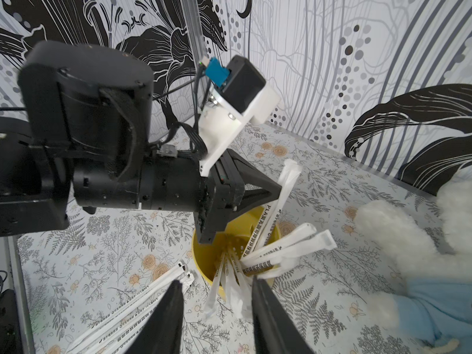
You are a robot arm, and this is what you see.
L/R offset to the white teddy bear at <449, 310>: right: 282 millimetres
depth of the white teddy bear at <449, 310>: 242 millimetres
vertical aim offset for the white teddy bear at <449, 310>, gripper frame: down: 156 millimetres
